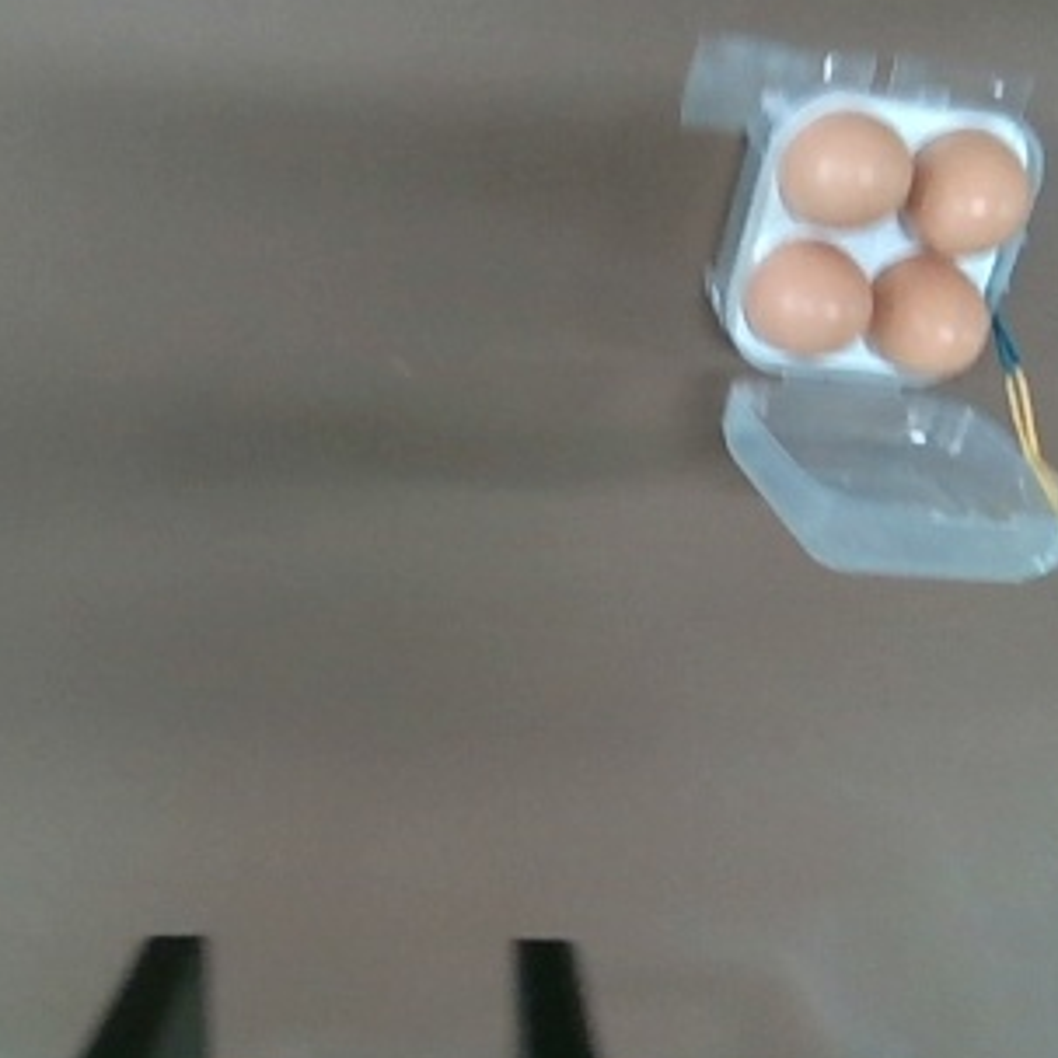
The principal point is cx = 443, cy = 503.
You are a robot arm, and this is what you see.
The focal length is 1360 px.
(1) Give the lid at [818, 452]'s coordinates in the camera frame, in millimeters, with axes x right, y down, z forward.
Solution: (127, -18, 459)
(2) Estimate the camera-relative 3D coordinates of the egg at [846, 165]. Units: millimeters. Axes: x right, y down, z forward.
Solution: (134, -112, 448)
